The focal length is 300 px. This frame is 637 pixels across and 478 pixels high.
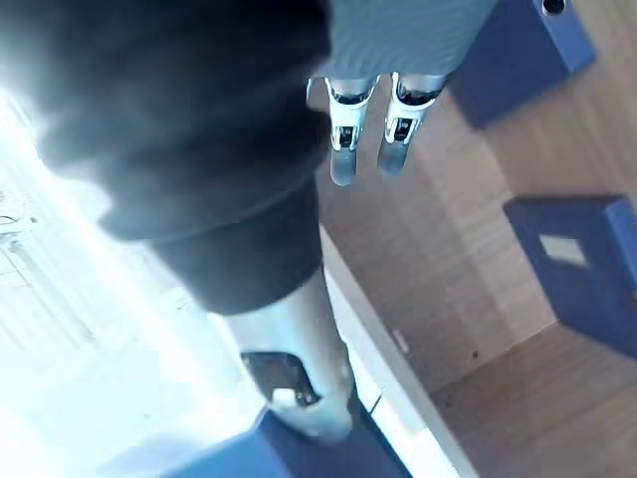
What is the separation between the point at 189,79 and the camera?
43mm

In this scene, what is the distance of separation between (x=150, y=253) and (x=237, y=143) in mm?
35

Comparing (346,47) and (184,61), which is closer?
(184,61)

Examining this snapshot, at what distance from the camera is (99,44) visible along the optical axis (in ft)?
0.126

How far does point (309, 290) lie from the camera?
8.6 centimetres

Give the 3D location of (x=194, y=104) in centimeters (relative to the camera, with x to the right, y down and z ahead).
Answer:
(-1.8, -2.2, 4.6)

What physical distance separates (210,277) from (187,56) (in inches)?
1.85

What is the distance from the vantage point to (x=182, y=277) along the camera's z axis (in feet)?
0.243

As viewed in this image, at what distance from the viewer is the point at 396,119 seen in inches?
5.37

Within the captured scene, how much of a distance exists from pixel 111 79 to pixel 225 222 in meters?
0.029

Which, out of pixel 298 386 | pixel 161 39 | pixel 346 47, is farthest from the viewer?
pixel 298 386

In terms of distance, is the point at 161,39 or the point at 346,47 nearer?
the point at 161,39

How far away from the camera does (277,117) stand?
58 millimetres

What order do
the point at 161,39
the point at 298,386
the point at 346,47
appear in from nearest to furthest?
the point at 161,39
the point at 346,47
the point at 298,386

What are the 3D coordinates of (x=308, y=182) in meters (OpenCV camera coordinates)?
(0.000, -0.016, 0.071)

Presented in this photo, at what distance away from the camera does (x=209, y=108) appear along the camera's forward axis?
0.157 ft

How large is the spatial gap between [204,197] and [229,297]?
32 mm

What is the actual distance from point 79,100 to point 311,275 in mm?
61

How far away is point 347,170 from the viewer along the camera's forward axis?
0.570ft

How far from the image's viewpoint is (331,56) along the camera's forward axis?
2.67 inches

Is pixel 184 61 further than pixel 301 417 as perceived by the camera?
No

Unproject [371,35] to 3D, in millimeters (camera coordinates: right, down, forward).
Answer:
(14, -49, 69)
